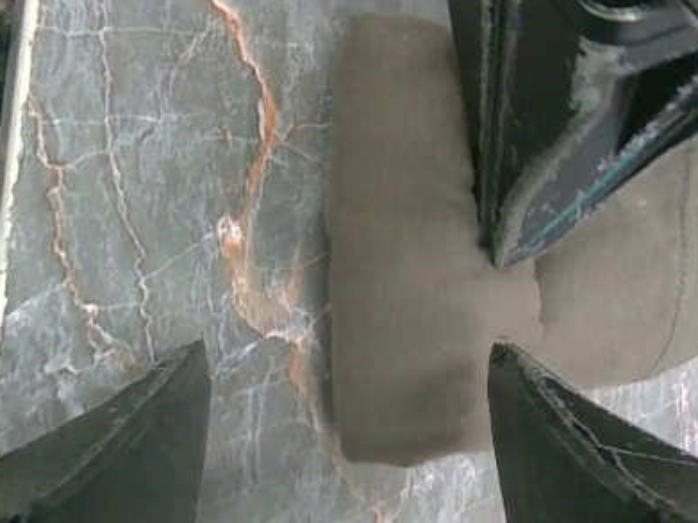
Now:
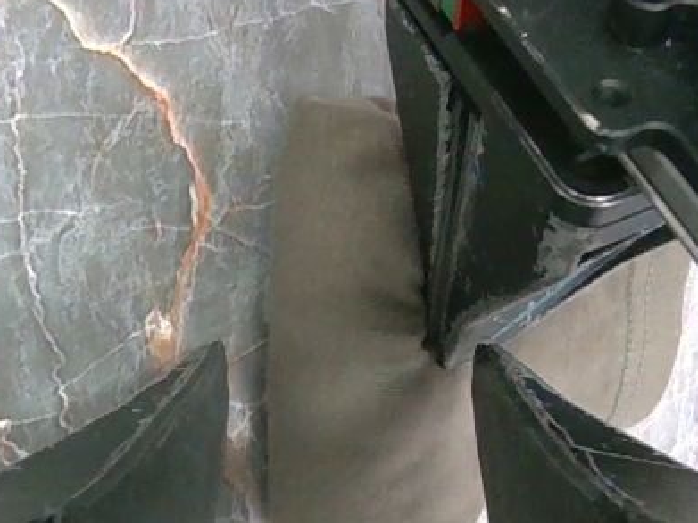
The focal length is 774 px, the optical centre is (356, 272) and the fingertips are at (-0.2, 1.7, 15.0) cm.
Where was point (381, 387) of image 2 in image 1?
[438, 297]
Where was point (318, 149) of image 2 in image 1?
[371, 56]
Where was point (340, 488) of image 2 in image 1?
[398, 393]
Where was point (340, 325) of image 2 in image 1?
[398, 236]
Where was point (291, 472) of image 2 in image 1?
[352, 376]
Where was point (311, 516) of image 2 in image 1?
[371, 420]
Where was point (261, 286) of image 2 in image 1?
[323, 201]
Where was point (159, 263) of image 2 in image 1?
[230, 172]
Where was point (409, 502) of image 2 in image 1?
[466, 397]
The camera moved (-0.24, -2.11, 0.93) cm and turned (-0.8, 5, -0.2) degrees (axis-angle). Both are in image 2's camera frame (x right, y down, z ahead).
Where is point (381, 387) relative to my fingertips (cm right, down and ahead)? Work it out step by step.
Match in image 1: (438, 297)
Lens distortion: small
With the camera's turn undone = (438, 297) rotated by (0.8, -5, 0.2) degrees = (370, 286)
Shift in y = 286 - 387 = -101 px
Pixels from centre = 286 - 272 = 14 px
Depth = (focal length * move down - pixels from centre * move ahead) / shift = (774 * (-2.11) - 14 * 0.93) / (-101) = (-1633.14 - 13.02) / (-101) = -1646.16 / (-101) = 16.3 cm
Right of the camera = (x - centre x) * depth / focal length = (381 - 356) * 16.3 / 774 = 0.5 cm
Down from the camera = (y - centre y) * depth / focal length = (387 - 272) * 16.3 / 774 = 2.4 cm
From the fingertips = (right, down, depth) - fingertips = (0.5, 2.4, 16.3) - (-0.2, 1.7, 15.0) = (0.7, 0.7, 1.3) cm
If I closed now, would that point be between the fingertips? maybe
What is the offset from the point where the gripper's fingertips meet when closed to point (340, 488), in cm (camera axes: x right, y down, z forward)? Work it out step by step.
Match in image 1: (398, 393)
Lens distortion: small
With the camera's turn undone = (398, 393) rotated by (0.8, -5, 0.2) degrees = (330, 382)
Shift in y = 382 - 488 = -106 px
Pixels from centre = 382 - 272 = 110 px
Depth = (focal length * move down - pixels from centre * move ahead) / shift = (774 * (-2.11) - 110 * 0.93) / (-106) = (-1633.14 - 102.3) / (-106) = -1735.44 / (-106) = 16.4 cm
Right of the camera = (x - centre x) * depth / focal length = (340 - 356) * 16.4 / 774 = -0.3 cm
Down from the camera = (y - centre y) * depth / focal length = (488 - 272) * 16.4 / 774 = 4.6 cm
From the fingertips = (right, down, depth) - fingertips = (-0.3, 4.6, 16.4) - (-0.2, 1.7, 15.0) = (-0.1, 2.9, 1.4) cm
If I closed now, would that point be between the fingertips? no
